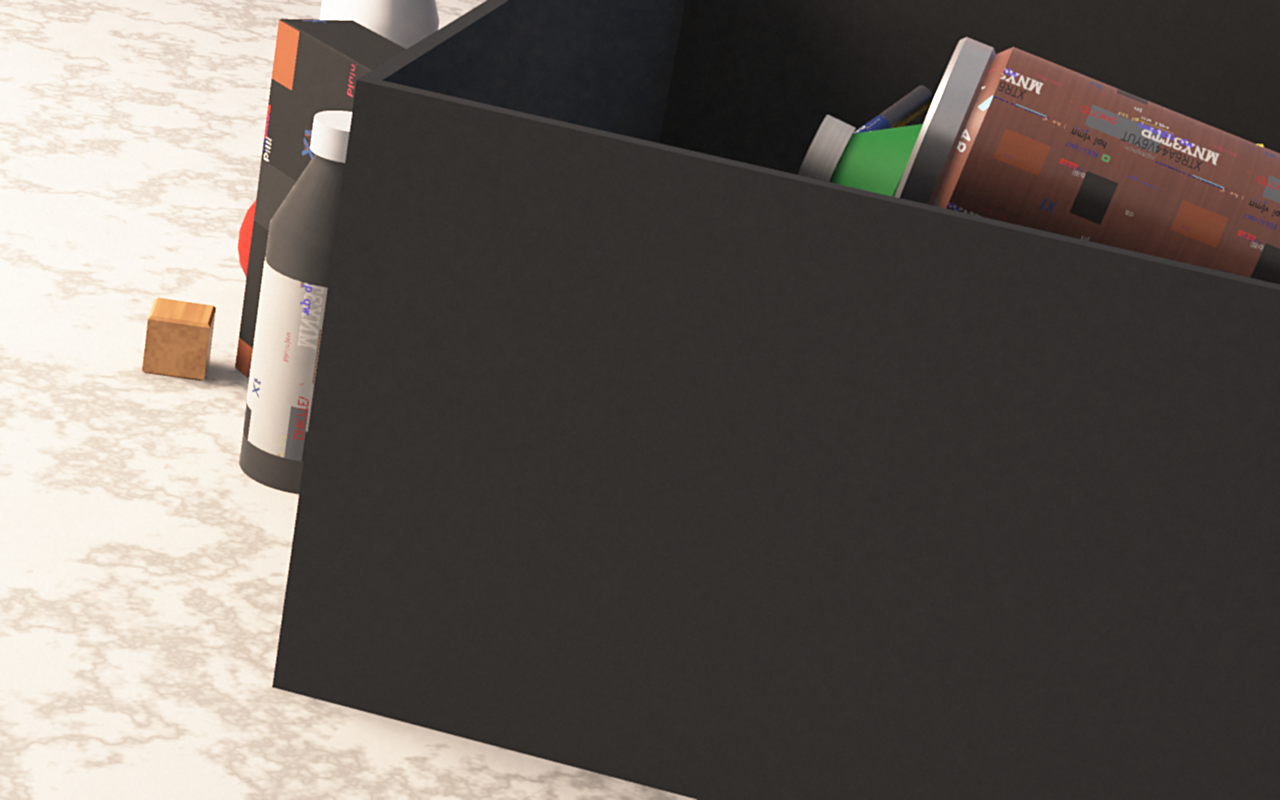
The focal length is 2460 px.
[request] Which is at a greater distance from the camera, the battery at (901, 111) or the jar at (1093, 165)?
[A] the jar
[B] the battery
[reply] B
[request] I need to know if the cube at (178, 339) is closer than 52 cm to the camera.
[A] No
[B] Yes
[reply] A
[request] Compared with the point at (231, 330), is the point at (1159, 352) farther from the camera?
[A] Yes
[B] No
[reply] B
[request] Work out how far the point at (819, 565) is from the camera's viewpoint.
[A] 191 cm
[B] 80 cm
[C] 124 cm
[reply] B
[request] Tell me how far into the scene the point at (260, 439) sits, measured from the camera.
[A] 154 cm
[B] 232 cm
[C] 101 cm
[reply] C
